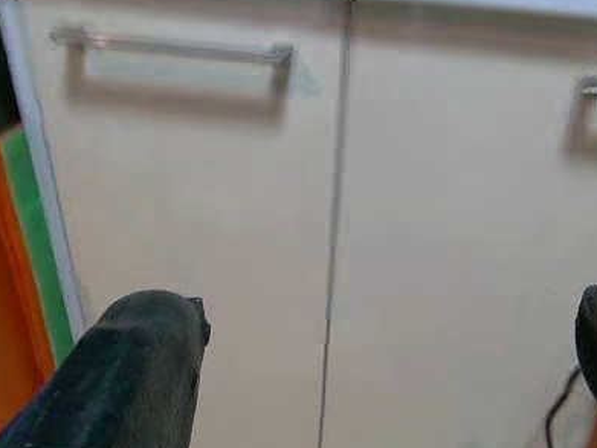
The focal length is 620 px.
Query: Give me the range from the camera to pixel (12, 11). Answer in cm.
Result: 58.2 cm
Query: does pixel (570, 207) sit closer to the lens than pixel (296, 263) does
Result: yes
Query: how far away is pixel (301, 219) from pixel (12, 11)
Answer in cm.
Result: 31.8 cm
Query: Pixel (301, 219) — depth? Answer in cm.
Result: 60.9 cm
